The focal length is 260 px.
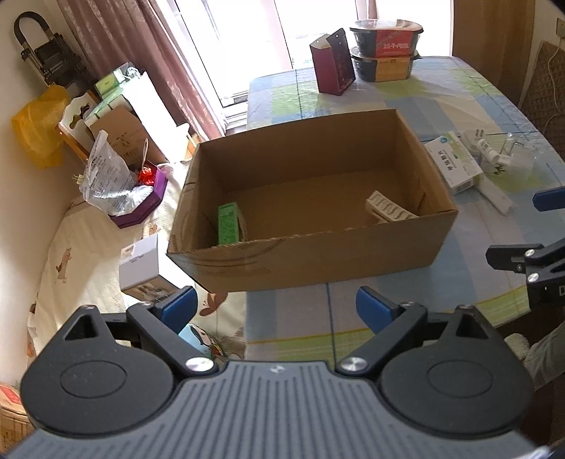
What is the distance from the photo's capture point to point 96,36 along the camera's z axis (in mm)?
1086

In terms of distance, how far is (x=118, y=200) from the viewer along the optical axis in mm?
935

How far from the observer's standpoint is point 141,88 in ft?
3.36

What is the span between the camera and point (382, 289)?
1.100 feet

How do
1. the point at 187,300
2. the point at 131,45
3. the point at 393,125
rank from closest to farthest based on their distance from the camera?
the point at 187,300, the point at 393,125, the point at 131,45

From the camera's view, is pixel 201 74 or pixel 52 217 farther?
pixel 201 74

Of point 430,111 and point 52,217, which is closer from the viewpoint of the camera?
point 430,111

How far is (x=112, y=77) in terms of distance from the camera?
1001mm

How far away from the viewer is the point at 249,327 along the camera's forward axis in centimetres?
34.9

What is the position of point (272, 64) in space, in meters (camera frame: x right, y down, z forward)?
(-0.034, -1.225, 1.725)

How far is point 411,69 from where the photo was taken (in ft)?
2.10

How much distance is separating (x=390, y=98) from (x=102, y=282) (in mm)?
1134

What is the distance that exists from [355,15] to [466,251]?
1.87 metres

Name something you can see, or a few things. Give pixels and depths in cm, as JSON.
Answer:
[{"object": "checked tablecloth", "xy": [470, 88], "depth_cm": 54.3}, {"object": "white-and-green medicine box", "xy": [454, 162], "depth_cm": 38.3}, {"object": "green carton", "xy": [228, 226], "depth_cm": 38.4}, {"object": "cardboard box", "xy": [318, 258], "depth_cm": 29.9}, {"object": "small white bottle", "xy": [489, 150], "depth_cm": 34.4}, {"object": "cream slotted holder", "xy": [387, 211], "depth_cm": 35.3}]

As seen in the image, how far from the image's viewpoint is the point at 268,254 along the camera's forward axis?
0.29 m

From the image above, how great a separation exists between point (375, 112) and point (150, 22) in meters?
1.50

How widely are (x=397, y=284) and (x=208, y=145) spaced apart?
1.184 ft

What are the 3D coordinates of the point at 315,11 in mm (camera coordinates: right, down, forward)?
(263, -1473, 1352)
